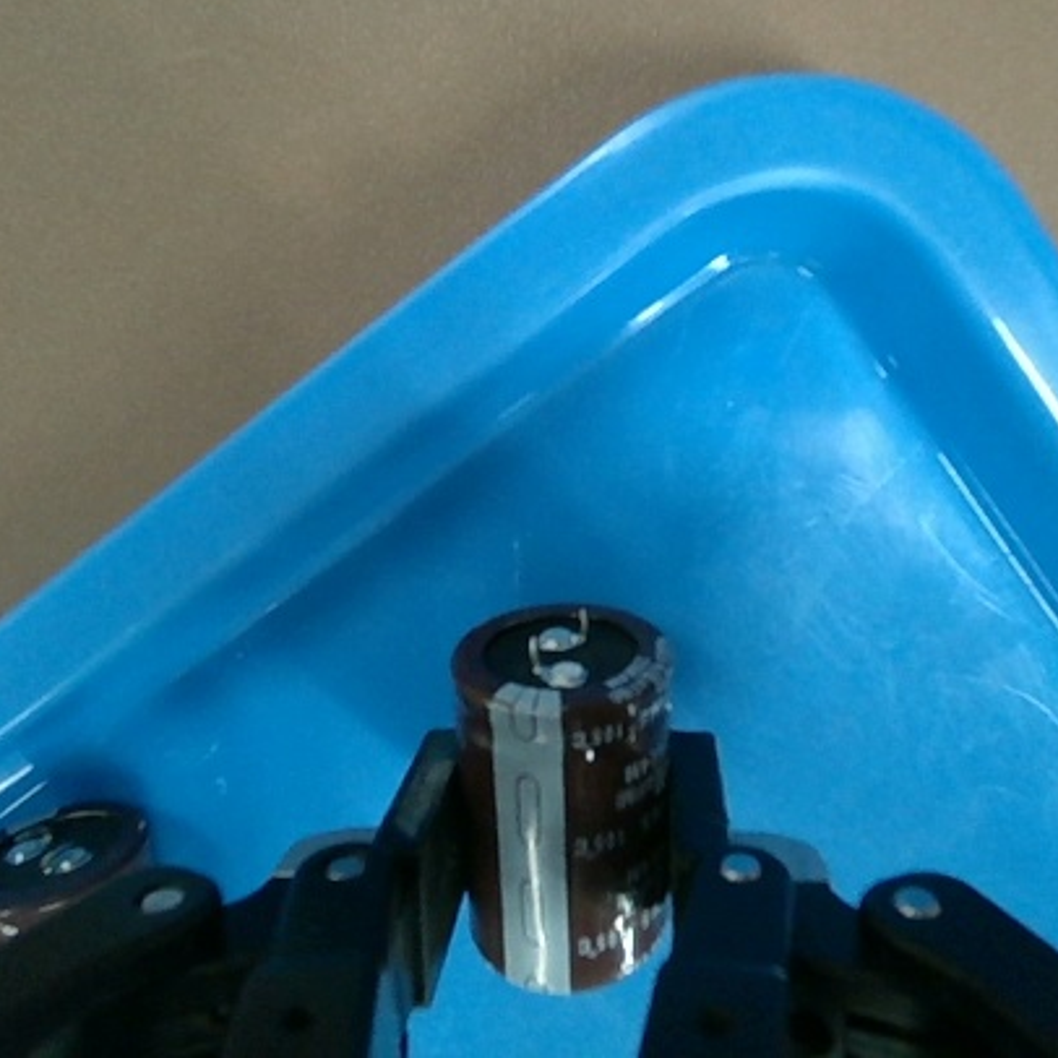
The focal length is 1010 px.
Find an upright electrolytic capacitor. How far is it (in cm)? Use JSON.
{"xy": [566, 811], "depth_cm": 12.9}
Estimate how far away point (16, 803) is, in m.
0.172
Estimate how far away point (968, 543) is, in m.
0.164
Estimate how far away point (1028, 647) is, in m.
0.168
